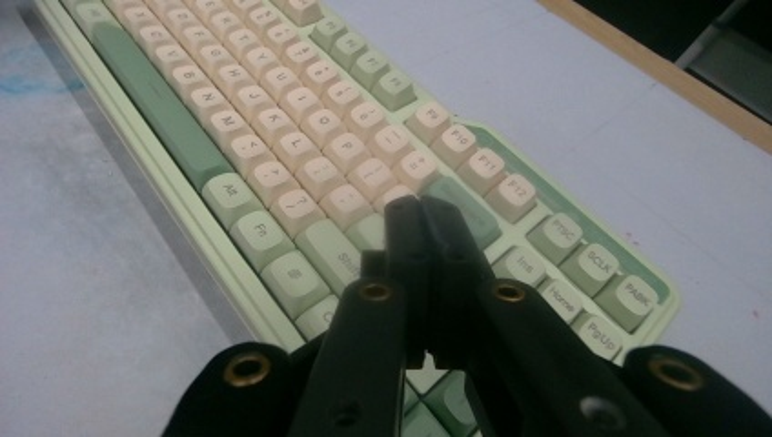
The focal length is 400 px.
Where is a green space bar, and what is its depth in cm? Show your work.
Position in the image: (188, 144)
Edges: (142, 113), (173, 91)
Apparent size = sqrt((173 - 142)**2 + (113 - 91)**2) = 38 px
Actual size ~ 1.8 cm
Depth = focal length * actual size / apparent size = 400 * 1.8 / 38 = 18.9 cm
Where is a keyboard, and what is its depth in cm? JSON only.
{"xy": [283, 132], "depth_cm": 18.7}
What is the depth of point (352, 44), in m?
0.220
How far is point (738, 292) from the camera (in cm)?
22.4
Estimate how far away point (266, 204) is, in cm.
16.8
